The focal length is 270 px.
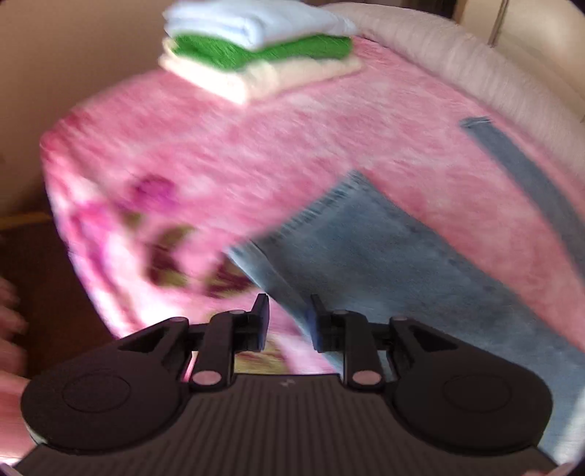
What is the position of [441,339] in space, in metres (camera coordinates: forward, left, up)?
(0.075, -0.051, -0.034)

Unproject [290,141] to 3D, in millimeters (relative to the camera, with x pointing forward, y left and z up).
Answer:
(294, -4, 108)

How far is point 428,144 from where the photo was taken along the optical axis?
0.337 meters

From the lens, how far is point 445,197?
27.3 centimetres

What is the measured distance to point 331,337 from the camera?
0.098 m

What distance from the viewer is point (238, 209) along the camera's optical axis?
234 millimetres

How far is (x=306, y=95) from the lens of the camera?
36.3cm

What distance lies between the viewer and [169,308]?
0.180 metres

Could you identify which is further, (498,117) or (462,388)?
(498,117)

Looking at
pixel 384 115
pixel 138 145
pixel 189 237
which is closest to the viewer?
pixel 189 237

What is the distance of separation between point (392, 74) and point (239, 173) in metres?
0.468

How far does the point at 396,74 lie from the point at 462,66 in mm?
209

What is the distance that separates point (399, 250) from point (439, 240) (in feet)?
0.166

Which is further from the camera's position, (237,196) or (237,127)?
(237,127)

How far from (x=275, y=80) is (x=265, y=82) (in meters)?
0.015

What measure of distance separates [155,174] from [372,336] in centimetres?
25.1

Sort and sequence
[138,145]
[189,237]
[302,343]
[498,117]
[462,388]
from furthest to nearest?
[498,117]
[138,145]
[189,237]
[302,343]
[462,388]

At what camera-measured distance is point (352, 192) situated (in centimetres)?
24.9

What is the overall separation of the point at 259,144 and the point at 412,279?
0.680 ft

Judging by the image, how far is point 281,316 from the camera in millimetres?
177

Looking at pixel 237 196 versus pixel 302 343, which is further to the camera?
pixel 237 196

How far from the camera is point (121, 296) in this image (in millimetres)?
181

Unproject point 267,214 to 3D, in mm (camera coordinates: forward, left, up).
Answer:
(233, 17, 20)
